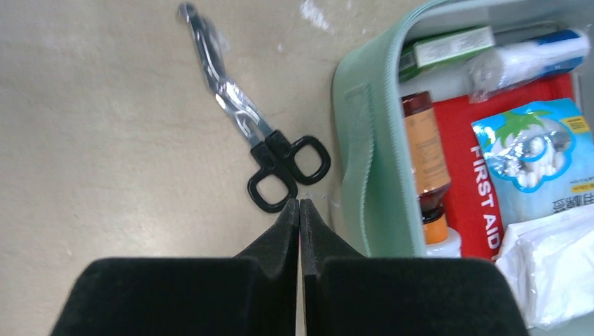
depth from camera for pixel (x=38, y=239)
[a] 1.962 m [b] 0.410 m [c] 0.188 m [d] 0.897 m
[c]

What's the 3D distance pixel (x=565, y=271) to pixel (x=295, y=141)?
[a] 0.320 m [b] 0.468 m [c] 0.220 m [d] 0.682 m
[c]

Is pixel (x=55, y=118) at less than 0.1 m from the camera?
[a] No [b] Yes
[a]

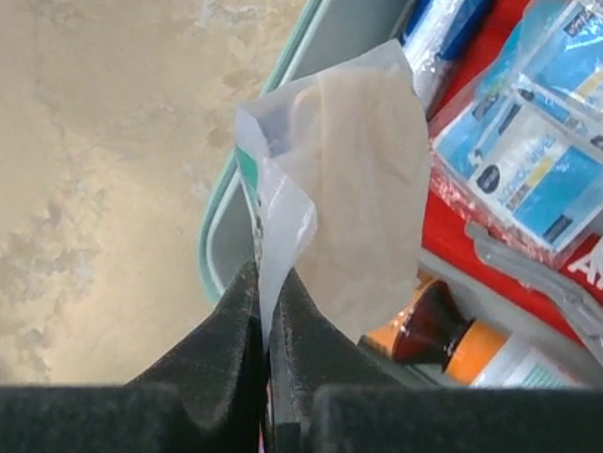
depth from camera for pixel (x=15, y=56)
[a] 0.065 m [b] 0.128 m [c] 0.252 m [d] 0.499 m
[d]

What's the 3D distance pixel (x=245, y=338) to pixel (x=499, y=166)?
[a] 0.751 m [b] 0.396 m [c] 1.424 m [d] 0.209 m
[d]

Is pixel (x=56, y=18) at less than 0.6 m from the camera?
[a] No [b] Yes
[b]

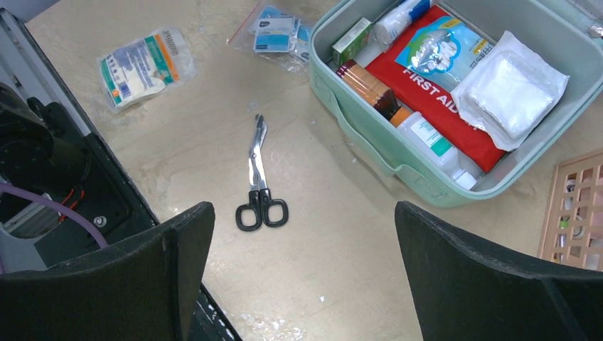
depth from camera for pixel (x=317, y=116)
[a] 0.626 m [b] 0.397 m
[b]

What's the 3D distance pixel (x=531, y=150) to pixel (x=266, y=280)?
[a] 0.305 m [b] 0.211 m
[a]

Is pixel (x=531, y=150) at less than 0.4 m from the camera?
[a] No [b] Yes
[b]

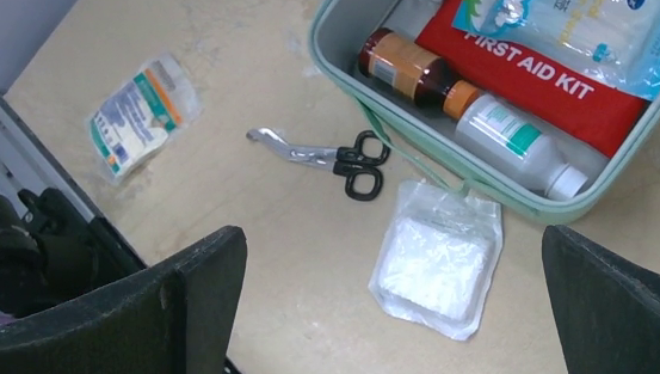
depth from camera for pixel (x=197, y=221)
[a] 0.993 m [b] 0.521 m
[b]

What's the 3D distance pixel (x=429, y=221) to pixel (x=261, y=343)?
[a] 0.360 m [b] 0.184 m
[b]

Is pixel (x=437, y=184) at less than 0.5 m from the camera?
[a] No [b] Yes
[b]

